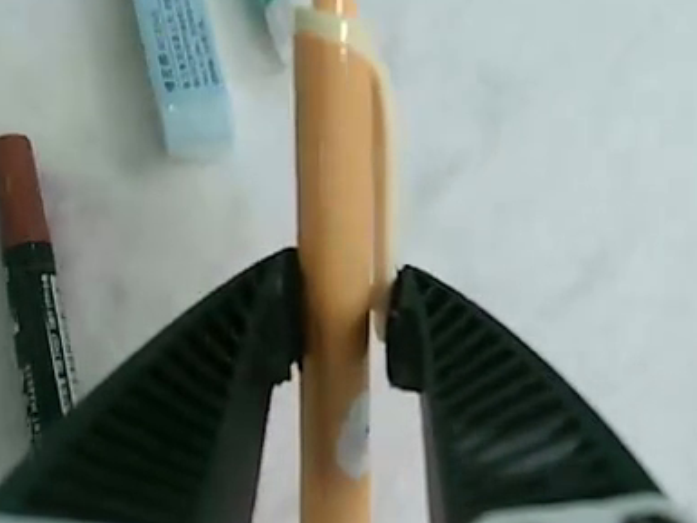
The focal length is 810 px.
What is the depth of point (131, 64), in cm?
22.3
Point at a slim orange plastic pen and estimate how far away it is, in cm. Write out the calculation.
Location: (335, 160)
Edges: (299, 269), (393, 268)
Apparent size = √((393 − 299)² + (269 − 268)²) = 94 px
True size ≈ 1.7 cm
Distance = focal length × true size / apparent size = 810 × 1.7 / 94 = 14.6 cm
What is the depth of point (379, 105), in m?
0.139
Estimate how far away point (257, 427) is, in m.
0.117
